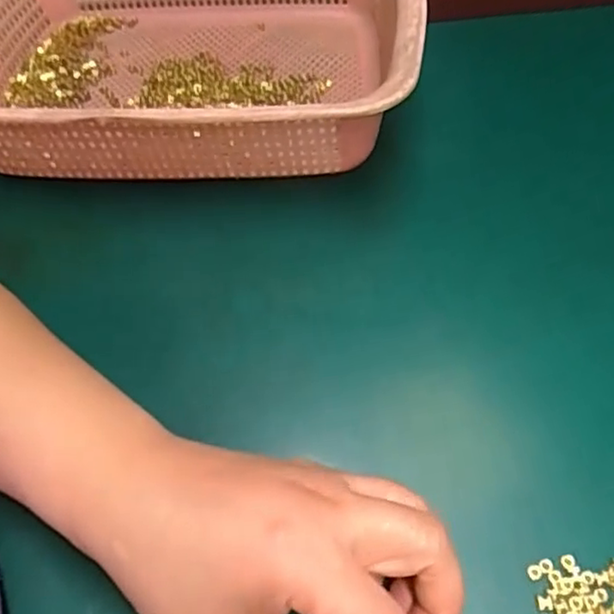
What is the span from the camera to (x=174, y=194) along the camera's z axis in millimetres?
400

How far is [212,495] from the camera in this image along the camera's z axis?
9.34 inches

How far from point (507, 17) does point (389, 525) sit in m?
0.417

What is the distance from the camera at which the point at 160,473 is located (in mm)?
248

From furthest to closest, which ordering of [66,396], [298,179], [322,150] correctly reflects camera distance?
1. [298,179]
2. [322,150]
3. [66,396]

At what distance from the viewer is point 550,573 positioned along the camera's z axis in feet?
0.893

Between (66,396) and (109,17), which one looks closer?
(66,396)

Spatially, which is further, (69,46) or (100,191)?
(69,46)

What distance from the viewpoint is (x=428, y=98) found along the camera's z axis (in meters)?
0.402

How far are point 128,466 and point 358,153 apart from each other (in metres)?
0.211

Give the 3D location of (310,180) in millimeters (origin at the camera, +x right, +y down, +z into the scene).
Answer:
(2, -77, 387)

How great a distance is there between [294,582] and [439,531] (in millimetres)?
55

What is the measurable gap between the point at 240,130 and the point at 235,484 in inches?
7.08

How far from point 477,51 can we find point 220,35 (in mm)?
197

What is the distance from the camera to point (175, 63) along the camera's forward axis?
1.517 feet

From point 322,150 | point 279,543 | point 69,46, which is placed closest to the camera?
point 279,543

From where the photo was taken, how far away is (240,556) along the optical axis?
221 millimetres

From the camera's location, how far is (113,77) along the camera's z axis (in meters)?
0.456

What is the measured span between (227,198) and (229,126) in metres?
0.078

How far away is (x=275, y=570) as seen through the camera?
220mm

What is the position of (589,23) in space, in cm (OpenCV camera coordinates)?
(22.2, -22.3, 48.3)

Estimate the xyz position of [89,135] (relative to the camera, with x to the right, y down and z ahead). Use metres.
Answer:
(-0.119, -0.095, 0.352)

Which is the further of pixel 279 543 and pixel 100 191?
pixel 100 191
